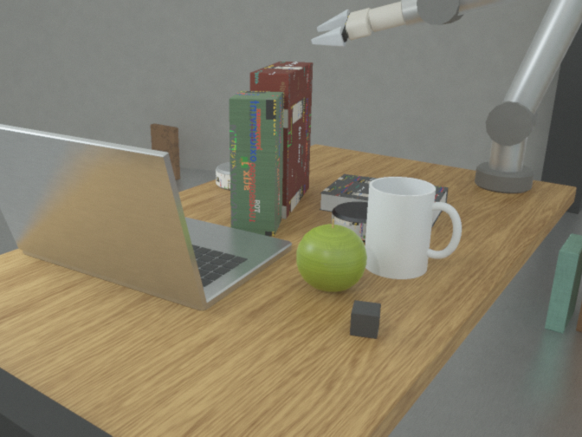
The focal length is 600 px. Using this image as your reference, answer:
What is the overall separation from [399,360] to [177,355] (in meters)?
0.21

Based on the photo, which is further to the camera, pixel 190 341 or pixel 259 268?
pixel 259 268

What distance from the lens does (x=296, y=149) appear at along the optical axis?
0.97m

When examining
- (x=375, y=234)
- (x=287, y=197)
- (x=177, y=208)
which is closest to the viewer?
(x=177, y=208)

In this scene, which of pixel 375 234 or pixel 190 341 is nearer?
pixel 190 341

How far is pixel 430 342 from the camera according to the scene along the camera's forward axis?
2.037 ft

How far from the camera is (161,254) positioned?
644 mm

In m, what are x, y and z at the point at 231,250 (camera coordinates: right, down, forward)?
(-0.079, 0.042, 0.801)

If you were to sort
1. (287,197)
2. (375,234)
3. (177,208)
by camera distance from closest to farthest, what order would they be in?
1. (177,208)
2. (375,234)
3. (287,197)

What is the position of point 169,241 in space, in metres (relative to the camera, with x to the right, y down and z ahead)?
(-0.127, 0.024, 0.624)

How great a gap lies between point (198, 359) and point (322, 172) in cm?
67.7

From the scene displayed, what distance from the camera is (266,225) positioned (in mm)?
876

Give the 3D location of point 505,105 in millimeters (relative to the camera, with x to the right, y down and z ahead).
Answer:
(367, -194, 1055)

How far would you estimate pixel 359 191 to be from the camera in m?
1.00

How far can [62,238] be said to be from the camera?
2.383 ft

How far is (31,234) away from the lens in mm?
760

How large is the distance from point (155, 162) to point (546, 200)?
29.68 inches

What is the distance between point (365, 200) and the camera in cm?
95.9

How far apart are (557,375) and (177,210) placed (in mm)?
1642

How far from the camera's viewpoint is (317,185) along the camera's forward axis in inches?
44.25

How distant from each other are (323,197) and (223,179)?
198mm

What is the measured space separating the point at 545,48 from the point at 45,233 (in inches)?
32.58
